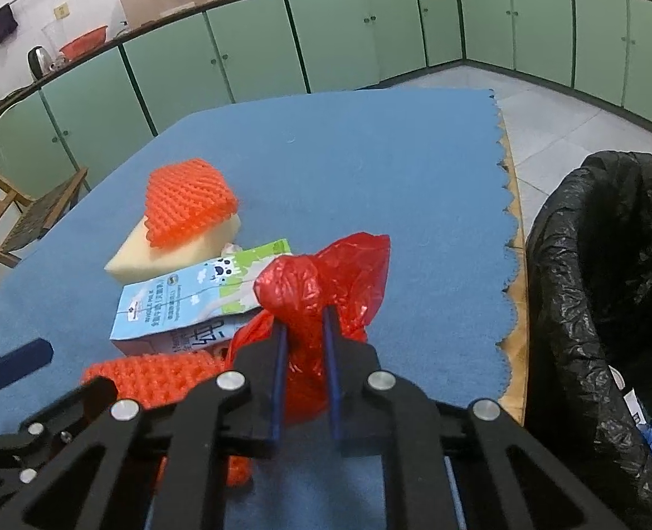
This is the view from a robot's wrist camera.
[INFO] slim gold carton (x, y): Not found
[INFO] the knotted red plastic bag distance to camera (centimetres): 11.0
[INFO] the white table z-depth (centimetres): Not found
